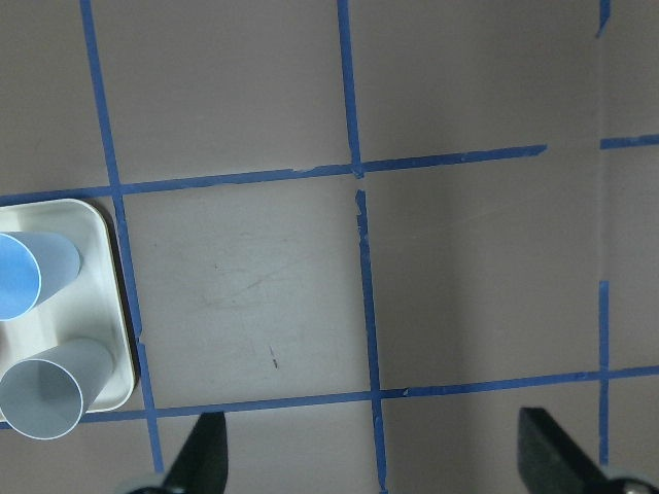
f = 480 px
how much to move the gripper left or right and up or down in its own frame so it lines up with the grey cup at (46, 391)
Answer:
29.6 cm left, then 11.7 cm down.
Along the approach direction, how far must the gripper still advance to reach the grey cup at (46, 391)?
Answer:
About 29.5 cm.
